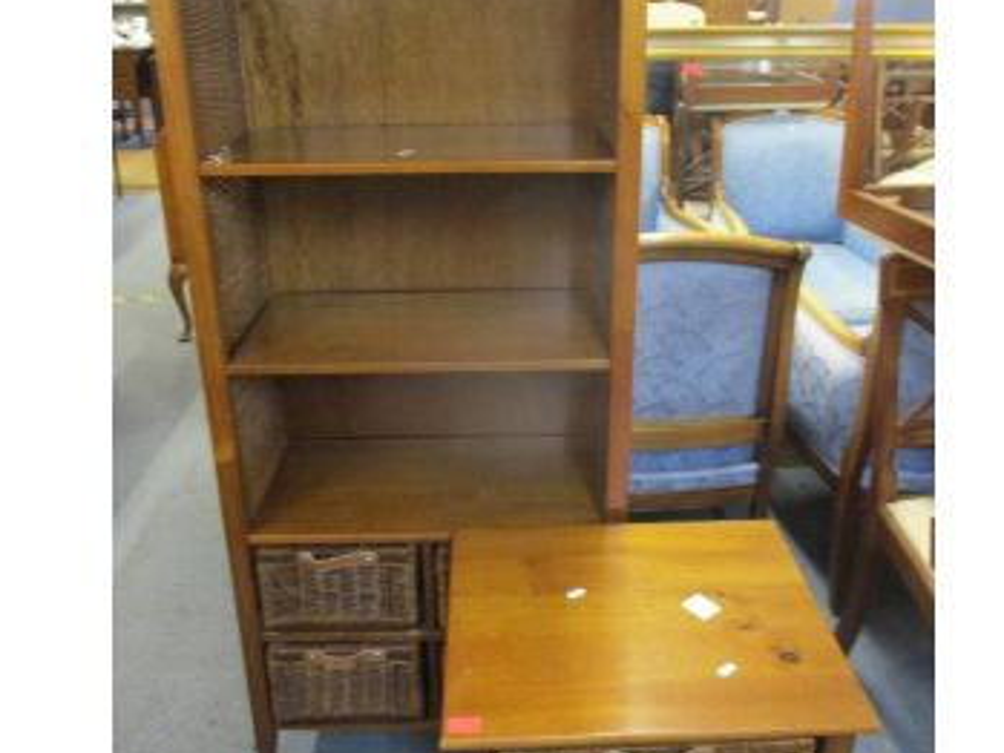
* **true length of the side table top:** 0.52 m.
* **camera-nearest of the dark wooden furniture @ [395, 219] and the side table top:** The side table top.
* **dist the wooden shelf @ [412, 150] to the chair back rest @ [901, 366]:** 1.03 m.
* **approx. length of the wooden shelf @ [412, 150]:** 0.61 m.
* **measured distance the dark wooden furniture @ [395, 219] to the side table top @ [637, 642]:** 0.81 m.
